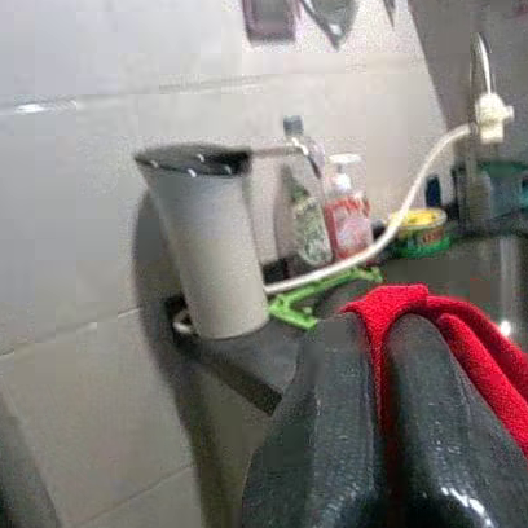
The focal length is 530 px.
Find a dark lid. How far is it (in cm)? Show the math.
Pixel: (159, 157)
Edge pixels: (135, 160), (250, 160)
Size in the image = 250 - 135 = 115 px
Actual size: about 14.1 cm
Depth = focal length * actual size / size in the image = 530 * 14.1 / 115 = 65.0 cm
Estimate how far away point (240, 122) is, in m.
0.791
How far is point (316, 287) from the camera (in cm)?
79.7
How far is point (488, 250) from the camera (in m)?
0.957
